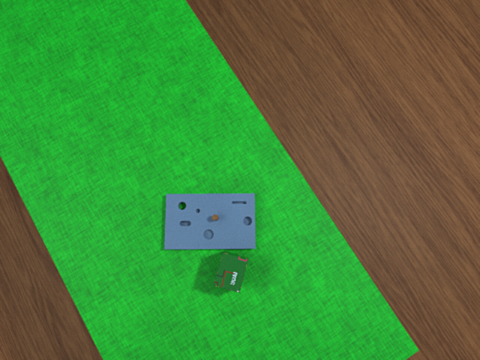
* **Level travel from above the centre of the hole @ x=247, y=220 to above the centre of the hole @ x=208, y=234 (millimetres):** 85 millimeters
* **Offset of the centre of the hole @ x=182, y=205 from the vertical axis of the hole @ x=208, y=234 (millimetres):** 82 millimeters
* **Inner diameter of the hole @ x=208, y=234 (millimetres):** 21 millimeters
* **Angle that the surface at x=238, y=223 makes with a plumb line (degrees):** 90°
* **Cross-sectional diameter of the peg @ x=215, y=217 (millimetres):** 12 millimeters
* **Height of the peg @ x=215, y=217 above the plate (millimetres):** 16 millimeters
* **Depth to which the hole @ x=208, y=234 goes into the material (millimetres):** 7 millimeters
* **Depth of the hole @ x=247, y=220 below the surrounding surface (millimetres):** 11 millimeters
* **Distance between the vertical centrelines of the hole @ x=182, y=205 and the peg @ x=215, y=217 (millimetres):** 75 millimeters
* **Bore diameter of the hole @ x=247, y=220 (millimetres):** 19 millimeters
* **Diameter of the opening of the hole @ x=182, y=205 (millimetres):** 17 millimeters
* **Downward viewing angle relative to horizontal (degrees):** 80°
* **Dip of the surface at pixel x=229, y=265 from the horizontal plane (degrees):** 0°
